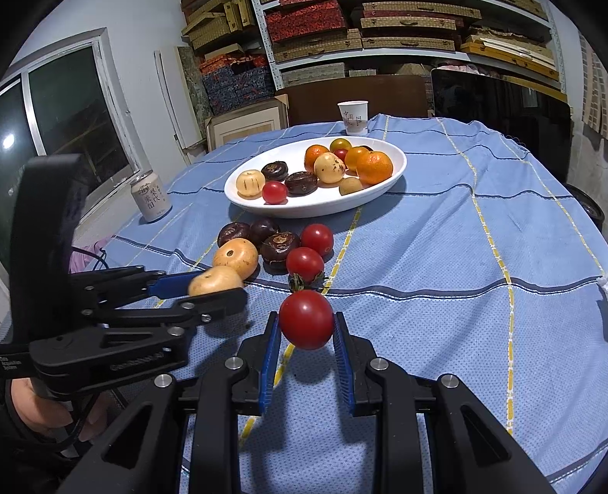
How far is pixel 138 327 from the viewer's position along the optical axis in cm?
8.5

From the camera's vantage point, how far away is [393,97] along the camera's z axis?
1068 mm

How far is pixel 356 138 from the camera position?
1.253 ft

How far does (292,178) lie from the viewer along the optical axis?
294 mm

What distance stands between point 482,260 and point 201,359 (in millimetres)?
249

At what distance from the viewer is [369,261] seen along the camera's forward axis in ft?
0.662

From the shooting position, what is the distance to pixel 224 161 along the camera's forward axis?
0.578 metres

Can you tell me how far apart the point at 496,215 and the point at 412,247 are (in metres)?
0.130

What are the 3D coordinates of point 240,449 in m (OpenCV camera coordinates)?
(-0.038, 0.118, 0.098)

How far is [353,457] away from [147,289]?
6.83 inches

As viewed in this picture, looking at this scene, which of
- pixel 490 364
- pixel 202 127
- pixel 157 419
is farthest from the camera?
pixel 202 127

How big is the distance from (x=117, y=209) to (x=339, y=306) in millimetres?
1438

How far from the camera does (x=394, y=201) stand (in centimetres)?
26.6

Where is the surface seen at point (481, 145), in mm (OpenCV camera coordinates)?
(324, -192, 317)

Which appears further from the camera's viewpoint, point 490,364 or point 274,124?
point 274,124

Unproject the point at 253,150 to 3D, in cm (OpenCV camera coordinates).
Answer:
(-13.5, -26.2, 59.4)

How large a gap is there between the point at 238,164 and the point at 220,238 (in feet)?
1.074

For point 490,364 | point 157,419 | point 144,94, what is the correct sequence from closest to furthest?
point 157,419 < point 490,364 < point 144,94

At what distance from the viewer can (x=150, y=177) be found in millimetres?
361

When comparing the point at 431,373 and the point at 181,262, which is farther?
the point at 181,262

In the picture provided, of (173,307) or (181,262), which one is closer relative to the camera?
(173,307)

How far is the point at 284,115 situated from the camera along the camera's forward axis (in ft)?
4.229

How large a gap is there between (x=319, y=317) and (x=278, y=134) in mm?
694
